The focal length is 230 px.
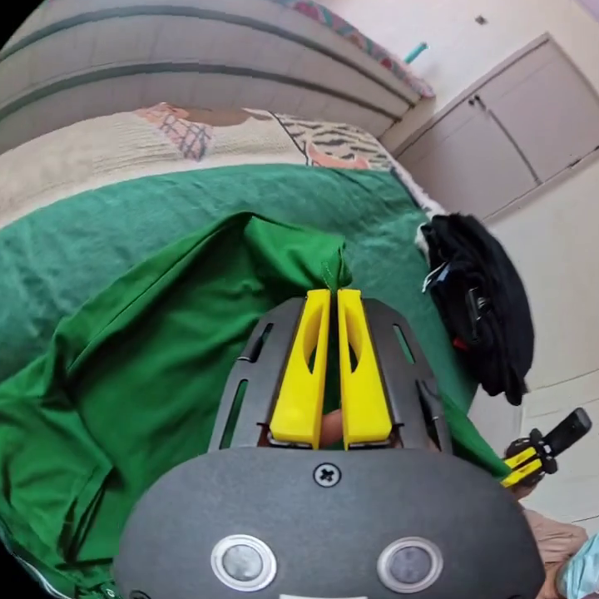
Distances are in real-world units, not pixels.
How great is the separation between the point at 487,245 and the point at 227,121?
957 mm

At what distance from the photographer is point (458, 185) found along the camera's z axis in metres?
2.321

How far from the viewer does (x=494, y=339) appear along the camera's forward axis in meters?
0.609

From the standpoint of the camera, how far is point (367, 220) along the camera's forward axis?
723 mm

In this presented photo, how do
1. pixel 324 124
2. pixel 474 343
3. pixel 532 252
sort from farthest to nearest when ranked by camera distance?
pixel 532 252
pixel 324 124
pixel 474 343

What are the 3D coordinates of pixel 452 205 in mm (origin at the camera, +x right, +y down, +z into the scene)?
(1968, -1238, 2476)

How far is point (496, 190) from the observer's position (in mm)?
2012

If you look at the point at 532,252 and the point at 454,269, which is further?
the point at 532,252

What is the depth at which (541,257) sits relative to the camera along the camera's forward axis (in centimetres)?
187.5

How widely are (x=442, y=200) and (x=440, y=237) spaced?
249.0cm

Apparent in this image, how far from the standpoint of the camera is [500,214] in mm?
2087

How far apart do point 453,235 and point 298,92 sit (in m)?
1.651

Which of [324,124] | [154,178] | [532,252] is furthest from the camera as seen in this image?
[532,252]

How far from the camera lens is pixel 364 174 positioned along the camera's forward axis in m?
0.818

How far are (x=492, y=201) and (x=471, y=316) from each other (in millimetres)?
2636

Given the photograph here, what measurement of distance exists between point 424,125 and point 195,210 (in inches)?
128.63

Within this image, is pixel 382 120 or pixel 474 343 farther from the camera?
pixel 382 120

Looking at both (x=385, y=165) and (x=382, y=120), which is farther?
(x=382, y=120)

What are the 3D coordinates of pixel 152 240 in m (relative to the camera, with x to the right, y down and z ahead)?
(-0.261, -0.100, 0.366)

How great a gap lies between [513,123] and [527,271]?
1900 millimetres

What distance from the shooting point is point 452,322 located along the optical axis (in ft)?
2.259

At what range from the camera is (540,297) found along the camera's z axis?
2.020 m

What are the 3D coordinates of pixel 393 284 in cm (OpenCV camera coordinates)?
(28.2, -4.6, 66.3)
